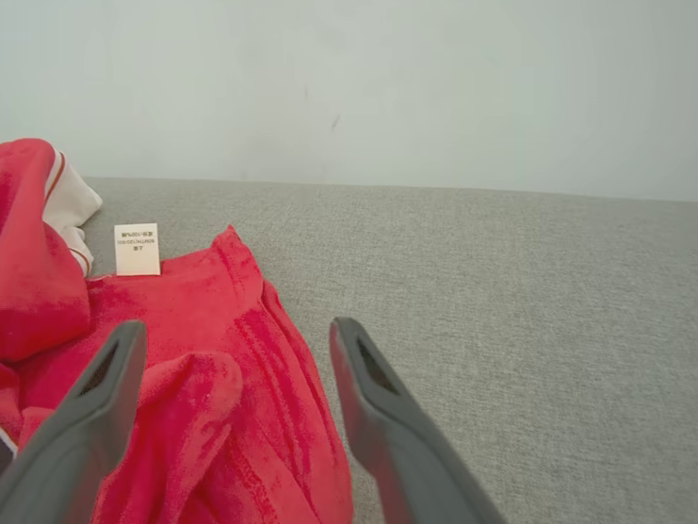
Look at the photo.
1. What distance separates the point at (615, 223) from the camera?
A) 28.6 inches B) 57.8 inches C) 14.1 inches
C)
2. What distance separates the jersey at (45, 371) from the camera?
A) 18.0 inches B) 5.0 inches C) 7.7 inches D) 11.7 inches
C)
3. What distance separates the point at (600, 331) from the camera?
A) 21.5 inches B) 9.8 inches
B)
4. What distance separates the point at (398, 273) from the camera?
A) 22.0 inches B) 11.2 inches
B)
